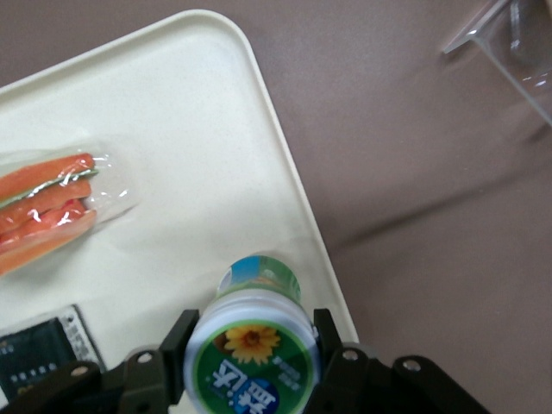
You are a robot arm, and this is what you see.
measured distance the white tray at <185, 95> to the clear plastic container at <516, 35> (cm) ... 21.3
